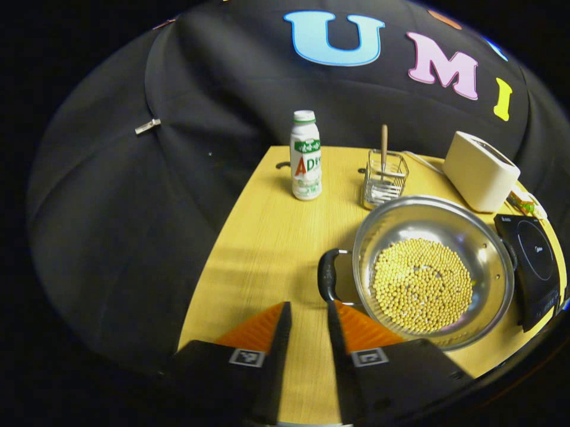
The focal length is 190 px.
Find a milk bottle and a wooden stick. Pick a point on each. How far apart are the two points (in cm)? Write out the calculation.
Milk bottle: pixel (306, 155), depth ≈ 31.2 cm
Wooden stick: pixel (384, 139), depth ≈ 35.6 cm
Gap in the image plane ≈ 17.6 cm
Depth gap = 35.6 - 31.2 = 4.4 cm
Distance = √(gap in the image plane² + depth gap²) = √(17.6² + 4.4²) = 18.1 cm
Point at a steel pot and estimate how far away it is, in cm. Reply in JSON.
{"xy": [404, 222], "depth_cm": 31.3}
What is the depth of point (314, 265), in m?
0.285
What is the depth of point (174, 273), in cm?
50.6
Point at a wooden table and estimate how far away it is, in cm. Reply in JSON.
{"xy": [267, 255], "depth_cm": 29.7}
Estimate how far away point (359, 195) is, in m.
0.412
